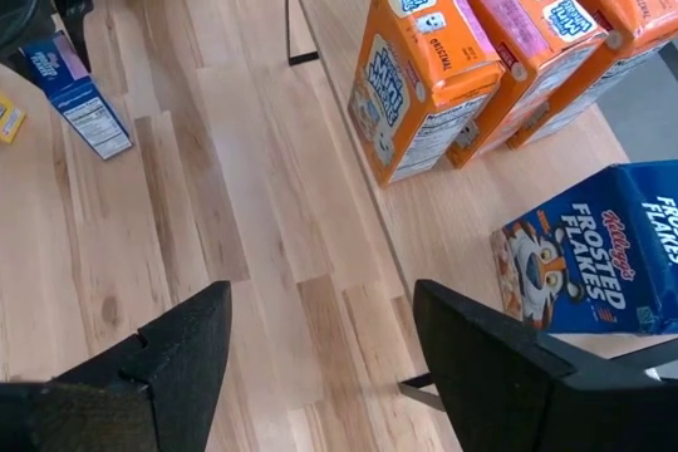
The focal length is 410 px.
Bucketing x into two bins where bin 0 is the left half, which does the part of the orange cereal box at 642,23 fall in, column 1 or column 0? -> column 1
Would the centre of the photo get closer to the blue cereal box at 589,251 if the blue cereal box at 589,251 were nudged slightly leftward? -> yes
